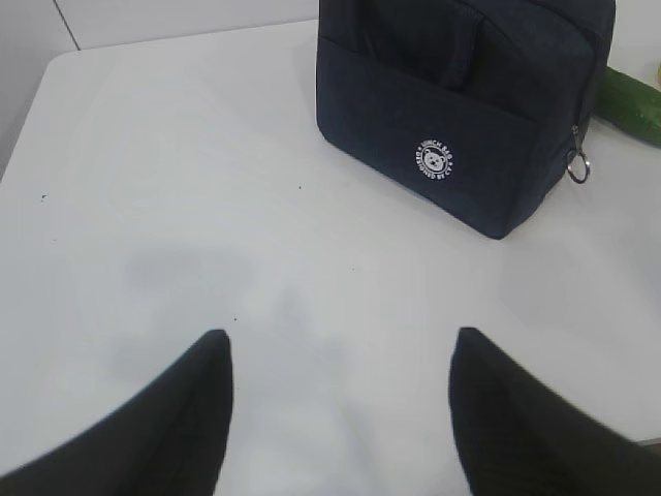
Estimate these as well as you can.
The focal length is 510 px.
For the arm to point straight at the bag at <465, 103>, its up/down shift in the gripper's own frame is 1.1in up.
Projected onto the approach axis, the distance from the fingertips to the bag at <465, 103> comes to 10.8in.
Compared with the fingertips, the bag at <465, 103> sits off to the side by 3.6in right.
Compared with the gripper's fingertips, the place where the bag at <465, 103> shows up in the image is higher.
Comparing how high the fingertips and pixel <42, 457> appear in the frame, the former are higher.
